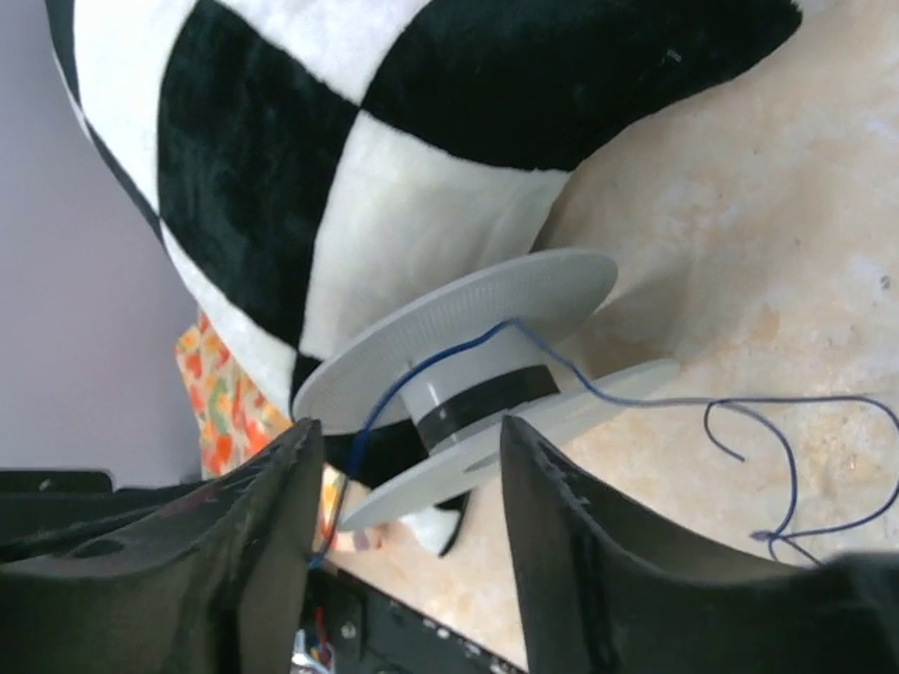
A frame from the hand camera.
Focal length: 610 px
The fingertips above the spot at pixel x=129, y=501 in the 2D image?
Yep.

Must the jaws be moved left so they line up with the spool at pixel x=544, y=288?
Nope.

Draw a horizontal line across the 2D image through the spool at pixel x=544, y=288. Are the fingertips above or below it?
Below.

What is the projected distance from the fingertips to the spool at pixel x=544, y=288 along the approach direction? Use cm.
14

